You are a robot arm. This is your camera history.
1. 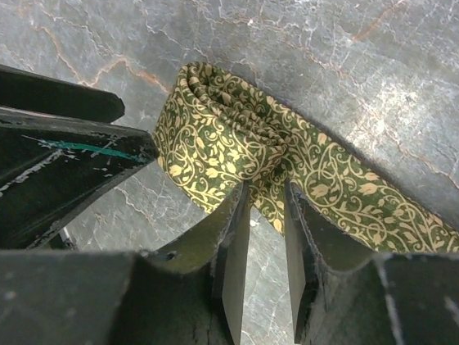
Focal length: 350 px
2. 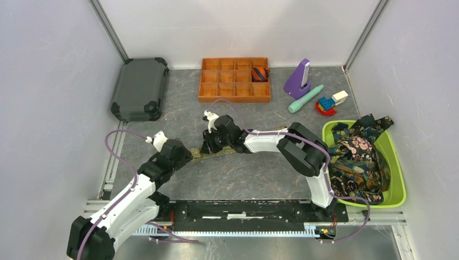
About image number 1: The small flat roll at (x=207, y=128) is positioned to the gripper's left.
